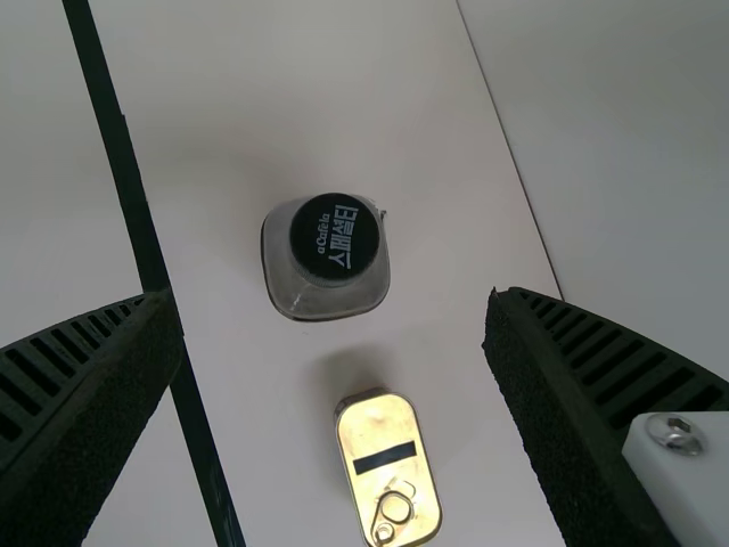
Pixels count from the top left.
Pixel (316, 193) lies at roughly 36.1 cm from the camera.
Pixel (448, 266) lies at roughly 37.1 cm from the camera.
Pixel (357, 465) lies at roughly 29.5 cm from the camera.
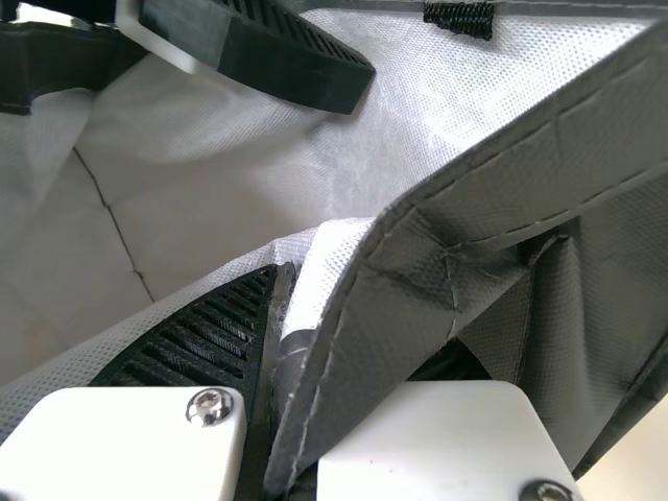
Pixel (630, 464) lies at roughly 29.1 cm from the camera.
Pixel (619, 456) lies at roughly 29.6 cm from the camera.
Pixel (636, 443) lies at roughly 29.8 cm from the camera.
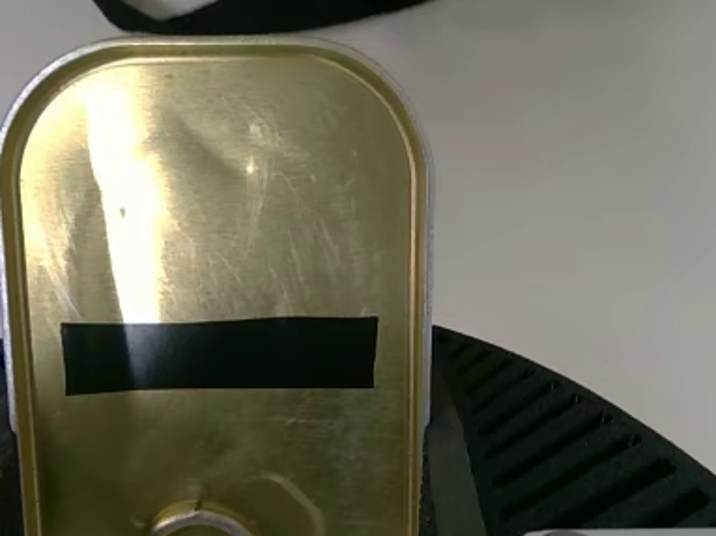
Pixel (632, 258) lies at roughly 31.8 cm from the camera.
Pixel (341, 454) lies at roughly 9.3 cm from the camera.
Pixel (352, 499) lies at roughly 9.4 cm from the camera.
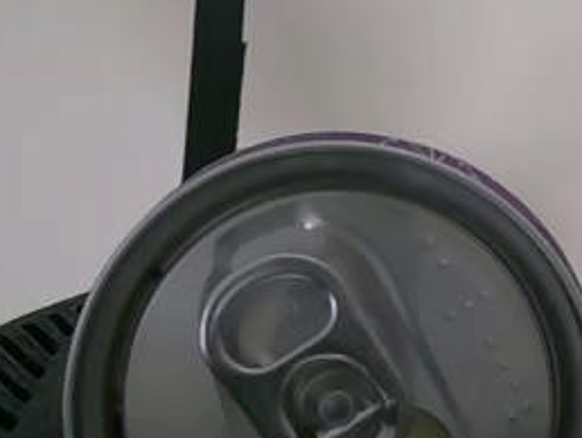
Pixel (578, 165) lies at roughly 34.7 cm from the camera.
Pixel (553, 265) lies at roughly 8.9 cm from the camera.
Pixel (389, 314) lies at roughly 8.9 cm from the camera.
